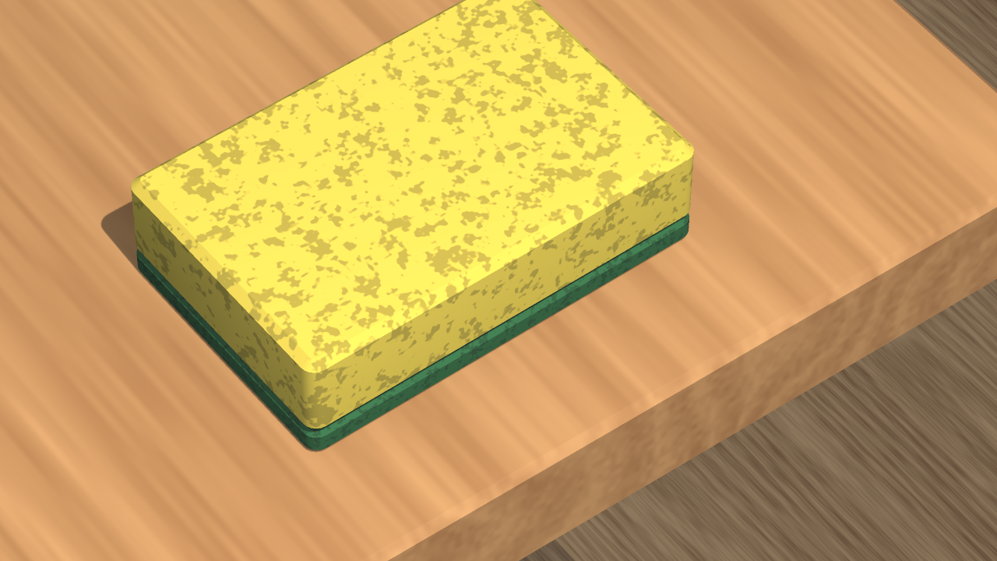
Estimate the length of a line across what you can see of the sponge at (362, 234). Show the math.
Physical span ≈ 10.4 cm
Edges: (197, 332), (623, 82)
Span in the image = √((623 - 197)² + (332 - 82)²) = 494 px
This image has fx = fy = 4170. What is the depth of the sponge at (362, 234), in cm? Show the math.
Distance = focal length × physical span / span in the image = 4170 × 10.4 / 494 = 87.8 cm
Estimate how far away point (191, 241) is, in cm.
85.0
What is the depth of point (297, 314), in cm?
83.7
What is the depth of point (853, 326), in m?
0.89
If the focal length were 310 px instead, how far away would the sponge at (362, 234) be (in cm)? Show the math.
Distance = focal length × physical span / span in the image = 310 × 10.4 / 494 = 6.5 cm
